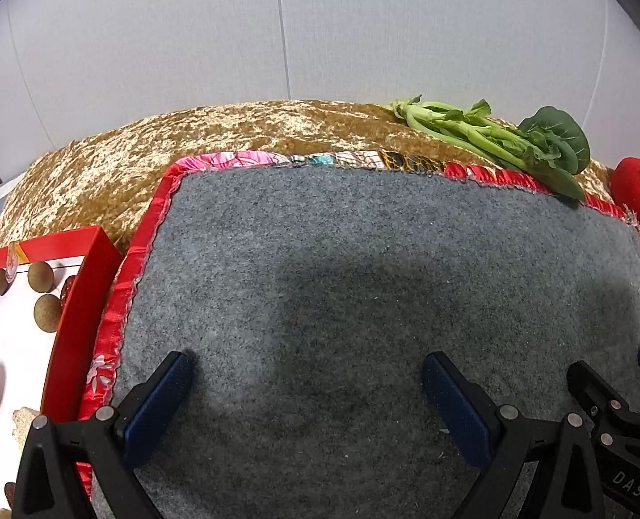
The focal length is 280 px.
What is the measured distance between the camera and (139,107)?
236mm

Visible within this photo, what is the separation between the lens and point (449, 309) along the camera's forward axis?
11.1cm

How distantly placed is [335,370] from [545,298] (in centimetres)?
12.0

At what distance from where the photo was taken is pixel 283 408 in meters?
0.087

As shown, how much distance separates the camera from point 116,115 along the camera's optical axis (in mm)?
236

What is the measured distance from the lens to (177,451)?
0.236 feet

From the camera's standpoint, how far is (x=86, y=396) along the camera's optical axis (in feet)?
0.251

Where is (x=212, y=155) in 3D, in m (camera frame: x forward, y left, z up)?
(0.158, 0.067, 0.067)

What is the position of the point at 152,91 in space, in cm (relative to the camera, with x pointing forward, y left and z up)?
(22.4, 18.3, 19.3)

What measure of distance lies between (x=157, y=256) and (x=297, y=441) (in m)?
0.105

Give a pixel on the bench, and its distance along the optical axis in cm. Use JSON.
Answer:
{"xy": [230, 128], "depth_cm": 20.4}

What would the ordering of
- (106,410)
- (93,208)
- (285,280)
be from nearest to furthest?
(106,410) < (285,280) < (93,208)

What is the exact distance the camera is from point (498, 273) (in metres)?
0.120

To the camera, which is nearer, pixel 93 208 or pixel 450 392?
pixel 450 392

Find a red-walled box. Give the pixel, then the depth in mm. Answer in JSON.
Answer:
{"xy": [74, 329], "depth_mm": 83}

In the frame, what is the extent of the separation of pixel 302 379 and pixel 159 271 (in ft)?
0.270

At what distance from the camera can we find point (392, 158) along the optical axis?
15.7cm

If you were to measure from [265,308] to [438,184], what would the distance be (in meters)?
0.121

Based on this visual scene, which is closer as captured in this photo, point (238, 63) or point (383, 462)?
point (383, 462)
